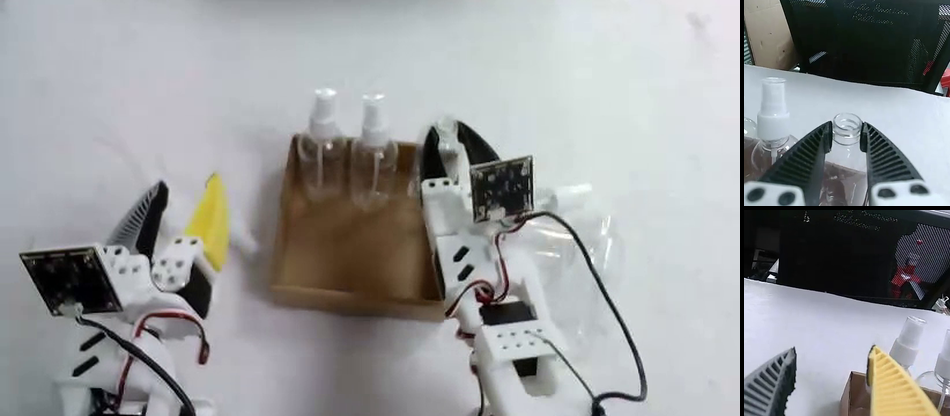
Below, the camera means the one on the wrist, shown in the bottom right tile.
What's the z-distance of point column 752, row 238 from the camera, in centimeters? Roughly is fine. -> 174 centimeters
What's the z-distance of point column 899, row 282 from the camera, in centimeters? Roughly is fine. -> 68 centimeters
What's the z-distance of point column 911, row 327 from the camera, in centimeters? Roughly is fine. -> 23 centimeters
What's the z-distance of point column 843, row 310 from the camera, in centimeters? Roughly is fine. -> 51 centimeters
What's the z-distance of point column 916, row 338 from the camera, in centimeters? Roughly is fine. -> 24 centimeters
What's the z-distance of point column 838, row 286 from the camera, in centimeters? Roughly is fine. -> 69 centimeters
